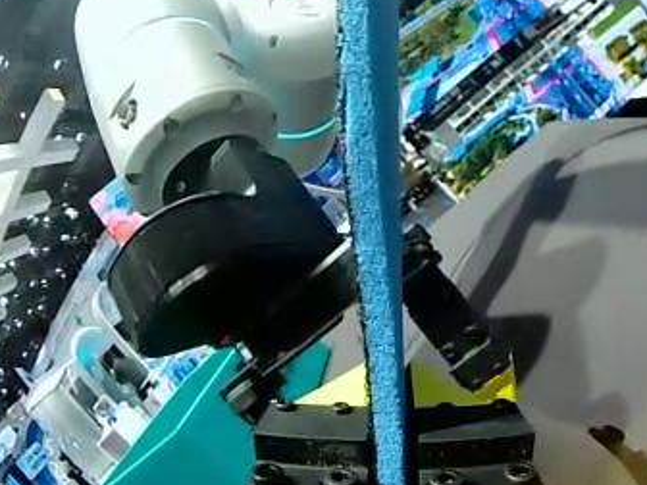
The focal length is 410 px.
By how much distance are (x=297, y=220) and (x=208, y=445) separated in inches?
12.84

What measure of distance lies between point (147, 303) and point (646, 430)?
0.755 ft

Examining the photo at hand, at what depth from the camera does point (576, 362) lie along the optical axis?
22.9 centimetres

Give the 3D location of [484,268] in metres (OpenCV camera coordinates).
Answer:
(0.197, 0.034, 0.477)

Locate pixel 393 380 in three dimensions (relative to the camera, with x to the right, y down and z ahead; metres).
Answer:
(0.012, 0.025, 0.071)

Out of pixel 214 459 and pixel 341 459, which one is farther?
pixel 214 459

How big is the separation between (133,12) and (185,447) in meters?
0.380

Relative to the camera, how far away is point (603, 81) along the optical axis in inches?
70.80

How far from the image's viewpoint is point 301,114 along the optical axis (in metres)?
0.296

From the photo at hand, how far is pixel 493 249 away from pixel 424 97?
190.4 cm

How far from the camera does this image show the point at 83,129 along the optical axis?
546.9 centimetres

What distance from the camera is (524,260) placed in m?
0.407

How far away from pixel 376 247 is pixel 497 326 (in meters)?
0.337

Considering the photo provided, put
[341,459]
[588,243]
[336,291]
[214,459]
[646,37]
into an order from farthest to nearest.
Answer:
[646,37] > [214,459] > [588,243] > [336,291] > [341,459]

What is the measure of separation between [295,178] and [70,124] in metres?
6.570

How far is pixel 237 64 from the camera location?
21.1 centimetres

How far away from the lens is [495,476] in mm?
64

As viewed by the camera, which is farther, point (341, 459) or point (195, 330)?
point (195, 330)

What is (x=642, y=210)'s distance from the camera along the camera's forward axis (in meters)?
0.277

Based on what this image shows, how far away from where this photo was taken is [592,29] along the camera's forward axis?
1.716m

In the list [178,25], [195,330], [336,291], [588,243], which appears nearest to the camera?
[195,330]

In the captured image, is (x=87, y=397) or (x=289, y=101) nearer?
(x=289, y=101)

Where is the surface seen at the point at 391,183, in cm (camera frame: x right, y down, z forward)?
(1.0, -0.9, 6.2)
